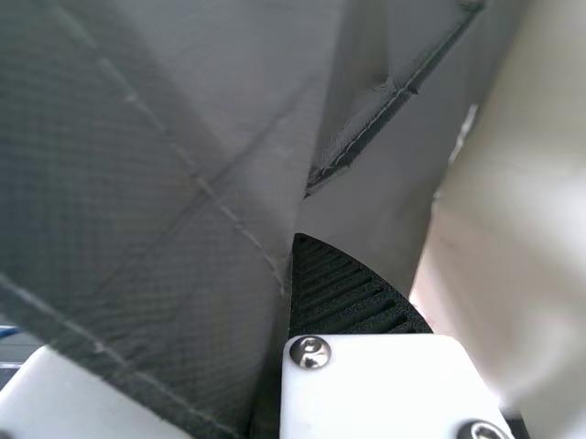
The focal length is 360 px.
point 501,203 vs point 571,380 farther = Point 501,203
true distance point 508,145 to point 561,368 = 14.3 centimetres
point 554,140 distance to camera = 22.5 centimetres
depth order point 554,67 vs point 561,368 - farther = Point 554,67
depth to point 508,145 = 24.9 centimetres
